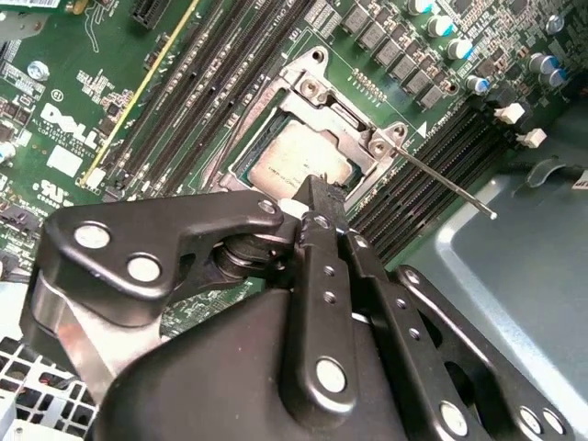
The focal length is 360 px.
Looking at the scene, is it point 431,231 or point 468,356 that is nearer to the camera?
point 468,356

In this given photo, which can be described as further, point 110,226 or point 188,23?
point 188,23

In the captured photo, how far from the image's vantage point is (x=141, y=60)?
6.31 inches

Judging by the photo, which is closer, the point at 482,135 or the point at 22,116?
the point at 22,116

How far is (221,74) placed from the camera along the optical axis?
0.164 meters

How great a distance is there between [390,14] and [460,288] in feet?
0.445

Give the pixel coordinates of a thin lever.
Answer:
(446, 183)

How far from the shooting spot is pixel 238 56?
0.530 feet

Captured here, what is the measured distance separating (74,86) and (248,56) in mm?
80

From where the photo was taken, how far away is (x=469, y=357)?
97 millimetres

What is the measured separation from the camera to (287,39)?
6.36 inches

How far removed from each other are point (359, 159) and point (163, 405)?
15.2cm

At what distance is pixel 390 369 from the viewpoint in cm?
7.9

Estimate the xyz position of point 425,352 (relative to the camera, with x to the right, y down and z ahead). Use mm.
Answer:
(30, 30, 81)

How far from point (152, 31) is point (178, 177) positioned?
2.63 inches

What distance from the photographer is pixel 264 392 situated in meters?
0.062

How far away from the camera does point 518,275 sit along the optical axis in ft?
0.547

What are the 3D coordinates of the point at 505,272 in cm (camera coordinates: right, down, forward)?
(10.2, 2.6, 17.3)
